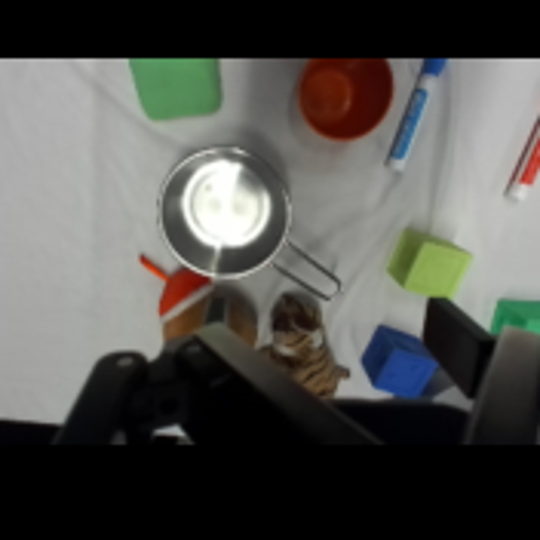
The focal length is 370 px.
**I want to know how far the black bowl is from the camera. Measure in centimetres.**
I'd need a view that shows the black bowl, and this one doesn't.

**Please report the distance between the lens and the green cube located at (431, 262). Measure in centimetres.**
38.7 cm

**Where in the image can you see a blue pen?**
(412, 111)

**Tell me the distance from the camera to the red pen. Measure in centimetres.**
38.4 cm

